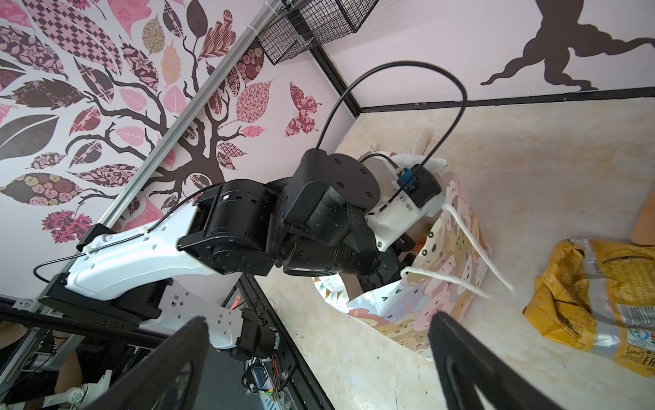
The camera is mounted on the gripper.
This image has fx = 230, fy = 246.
From the tips of the fingers, how far forward along the approach axis is the mustard-yellow packet? Report lengths in cm. Tell me briefly.
12.7 centimetres more.

Which side of the fingers is the mustard-yellow packet on, and how far over? Report lengths in cm. Tell me briefly.
Estimate: 33.7 centimetres to the right.

